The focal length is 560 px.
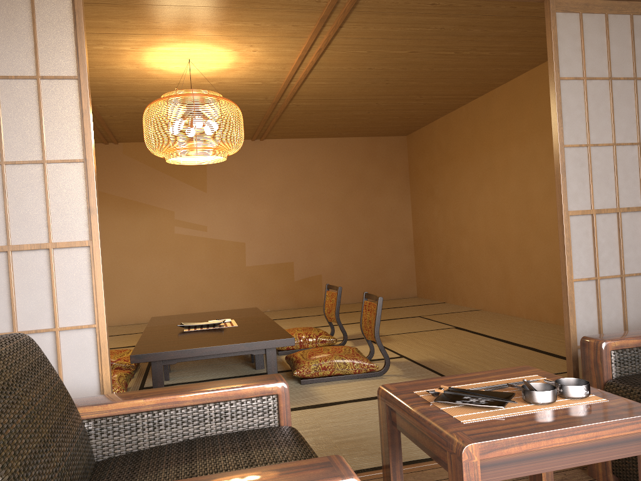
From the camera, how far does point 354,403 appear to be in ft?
10.6

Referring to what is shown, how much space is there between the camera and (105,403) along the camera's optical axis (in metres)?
1.60

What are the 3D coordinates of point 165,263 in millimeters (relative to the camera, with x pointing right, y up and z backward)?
(-2163, -173, -7749)

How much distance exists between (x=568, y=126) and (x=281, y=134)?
491cm

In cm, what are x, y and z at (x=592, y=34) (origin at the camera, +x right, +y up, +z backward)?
(187, 149, -381)

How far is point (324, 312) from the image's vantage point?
534 cm

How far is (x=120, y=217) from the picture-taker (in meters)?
7.61

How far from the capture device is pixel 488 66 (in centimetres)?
526

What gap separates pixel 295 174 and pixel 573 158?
5133 millimetres

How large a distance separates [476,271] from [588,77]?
451 cm

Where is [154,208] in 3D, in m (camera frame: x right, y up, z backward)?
(-2.31, 0.59, -7.72)

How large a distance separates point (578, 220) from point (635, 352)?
4.36 ft

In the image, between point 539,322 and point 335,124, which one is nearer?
point 539,322

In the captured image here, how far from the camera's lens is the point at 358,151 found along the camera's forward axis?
27.6 ft

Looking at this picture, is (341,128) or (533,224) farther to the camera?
(341,128)

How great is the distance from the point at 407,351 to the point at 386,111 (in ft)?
11.1

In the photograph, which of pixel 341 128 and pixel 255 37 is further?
pixel 341 128

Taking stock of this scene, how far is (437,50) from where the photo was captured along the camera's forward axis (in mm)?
4695

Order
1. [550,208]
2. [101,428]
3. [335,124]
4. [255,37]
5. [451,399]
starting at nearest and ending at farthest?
[451,399], [101,428], [255,37], [550,208], [335,124]

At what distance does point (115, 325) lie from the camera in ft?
24.9

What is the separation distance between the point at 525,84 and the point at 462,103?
118 centimetres

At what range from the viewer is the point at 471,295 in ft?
22.8

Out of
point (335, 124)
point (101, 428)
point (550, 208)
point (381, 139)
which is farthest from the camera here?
point (381, 139)
